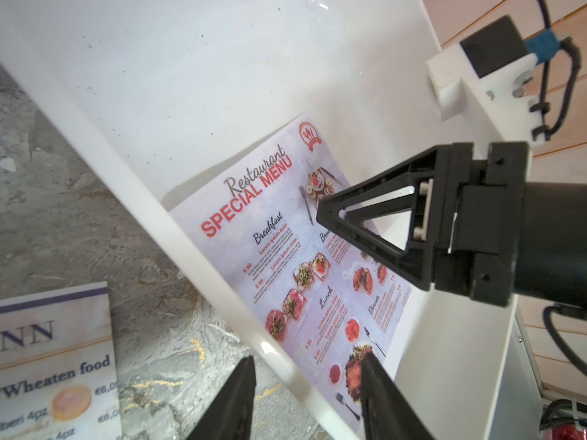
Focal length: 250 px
Any idea how far point (x=231, y=70) is from point (x=192, y=272)? I need it in millimetres. A rough figure will do. Spell it out.

One hundred forty-one millimetres

From the white tray seen at (x=229, y=76), how far is point (x=225, y=81)? I need it in millimetres. A rough figure will do. Spell it out.

Five millimetres

How far does the camera sit from point (x=192, y=272)? I need it in millimetres. A rough figure will do. Spell it out.

Eighty-one millimetres

Estimate the camera's range to point (x=231, y=70). I need it in millimetres. A rough figure will do. Spell it out.

One hundred seventy millimetres

Which is at a greater distance from the camera, point (x=357, y=330) or the white tray seen at (x=229, y=76)?

Point (x=357, y=330)

Which is closer to where the photo was taken from, point (x=225, y=81) or point (x=378, y=290)?

Point (x=225, y=81)

Out of point (x=24, y=106) and point (x=585, y=117), which is closer in?

Point (x=24, y=106)

